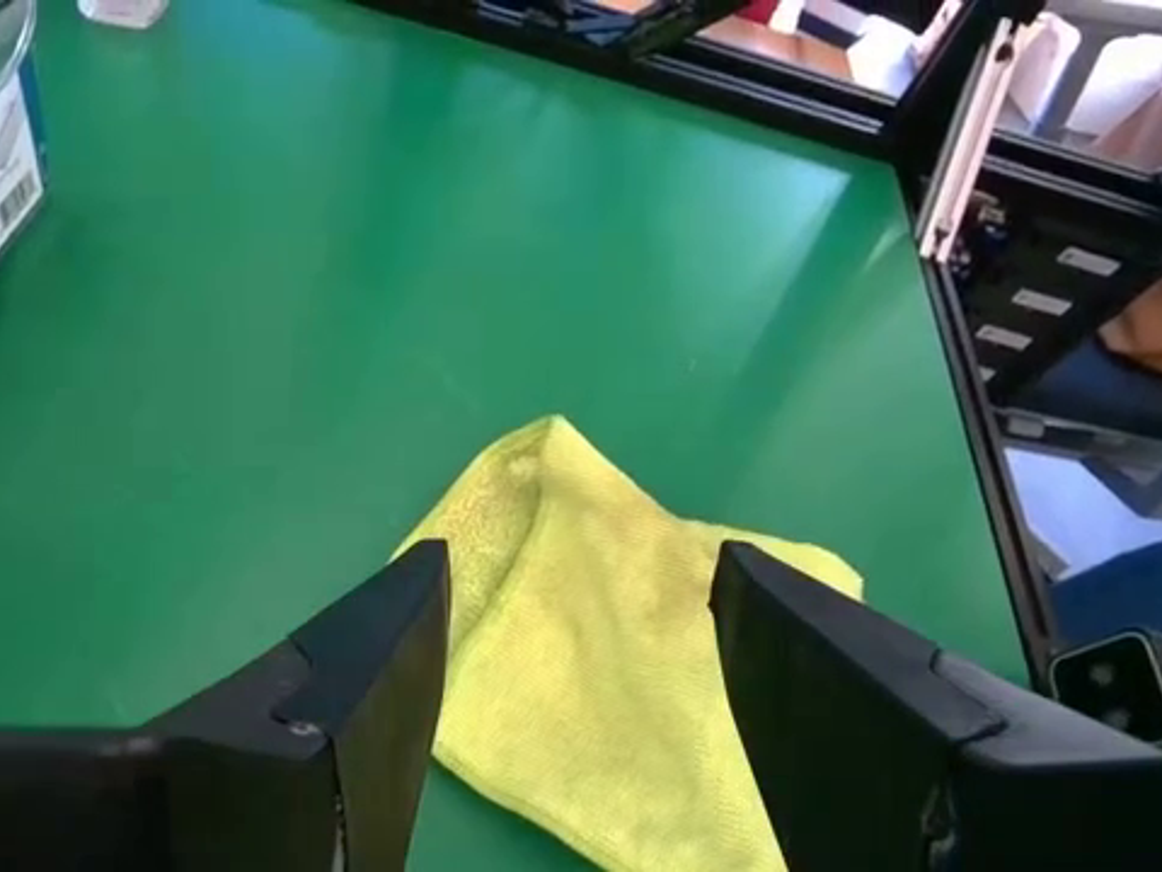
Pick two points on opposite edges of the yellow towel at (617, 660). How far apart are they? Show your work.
Actual size ≈ 12.4 cm
Edge pixels: (537, 821), (688, 520)
Size in pixels = √((688 - 537)² + (821 - 520)²) = 337 px
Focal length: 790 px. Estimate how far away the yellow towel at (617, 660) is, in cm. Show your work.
Depth = focal length · actual size / size in pixels = 790 · 12.4 / 337 = 29.1 cm
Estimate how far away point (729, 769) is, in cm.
25.9
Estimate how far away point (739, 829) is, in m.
0.242
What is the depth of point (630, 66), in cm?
55.8
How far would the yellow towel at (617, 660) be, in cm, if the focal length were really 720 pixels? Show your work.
Depth = focal length · actual size / size in pixels = 720 · 12.4 / 337 = 26.5 cm
